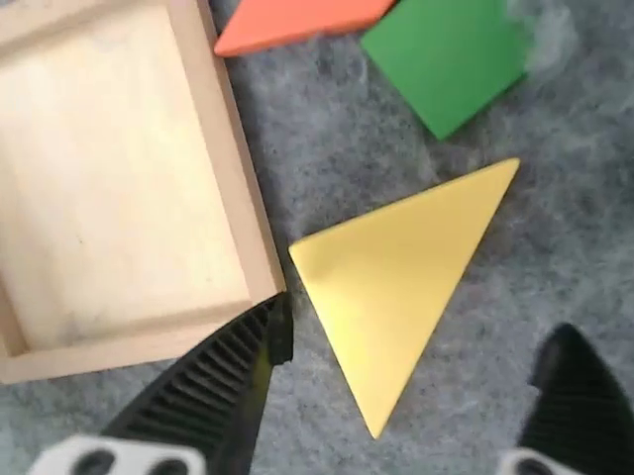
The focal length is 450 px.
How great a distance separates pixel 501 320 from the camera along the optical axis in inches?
5.38

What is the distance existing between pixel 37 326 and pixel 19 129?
2.87 inches

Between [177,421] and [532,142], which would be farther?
[532,142]

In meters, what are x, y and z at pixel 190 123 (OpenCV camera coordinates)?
(-0.043, -0.037, 0.143)

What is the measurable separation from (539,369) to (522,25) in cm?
8.2

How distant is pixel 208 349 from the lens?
10.1cm

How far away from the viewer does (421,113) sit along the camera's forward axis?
0.399 feet

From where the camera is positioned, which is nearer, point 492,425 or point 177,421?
point 177,421

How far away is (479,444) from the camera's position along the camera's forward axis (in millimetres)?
147

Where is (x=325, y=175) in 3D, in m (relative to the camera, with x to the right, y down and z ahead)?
(0.000, -0.020, 0.140)

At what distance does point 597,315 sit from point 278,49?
122 millimetres

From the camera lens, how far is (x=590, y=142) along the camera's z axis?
12.3 cm

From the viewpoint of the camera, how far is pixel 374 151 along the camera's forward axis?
0.135 metres

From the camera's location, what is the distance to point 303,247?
13.4cm

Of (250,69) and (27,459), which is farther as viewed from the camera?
(27,459)

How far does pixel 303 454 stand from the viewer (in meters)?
0.161

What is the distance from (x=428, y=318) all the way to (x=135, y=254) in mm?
102
